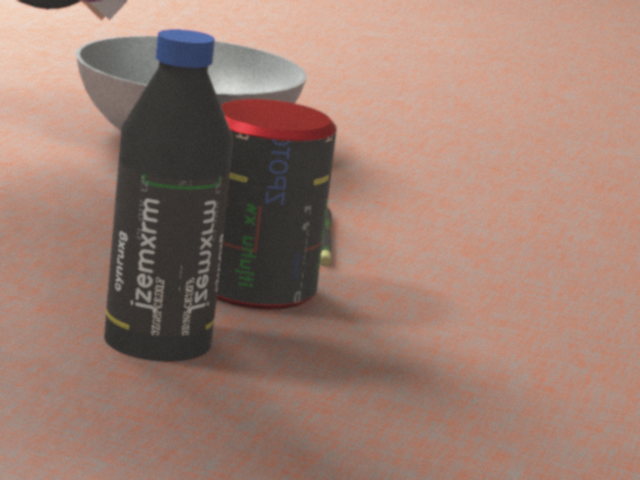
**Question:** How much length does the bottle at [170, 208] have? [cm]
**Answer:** 17.6

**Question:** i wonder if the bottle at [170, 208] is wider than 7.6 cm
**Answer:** no

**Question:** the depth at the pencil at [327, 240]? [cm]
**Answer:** 114.8

